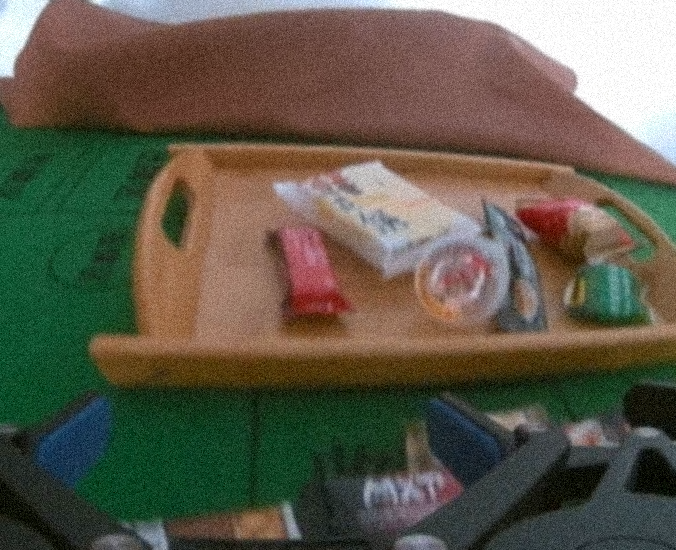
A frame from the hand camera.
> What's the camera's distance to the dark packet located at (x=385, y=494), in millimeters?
approx. 179 millimetres
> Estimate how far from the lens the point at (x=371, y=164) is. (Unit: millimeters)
approx. 379 millimetres
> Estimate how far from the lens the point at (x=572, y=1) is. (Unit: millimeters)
approx. 929 millimetres
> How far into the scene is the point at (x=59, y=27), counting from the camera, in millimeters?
approx. 453 millimetres
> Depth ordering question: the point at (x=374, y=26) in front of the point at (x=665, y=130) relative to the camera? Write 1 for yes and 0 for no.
1
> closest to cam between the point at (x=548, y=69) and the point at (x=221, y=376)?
the point at (x=221, y=376)
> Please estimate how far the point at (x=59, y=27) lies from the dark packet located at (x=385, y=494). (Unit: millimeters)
approx. 542 millimetres
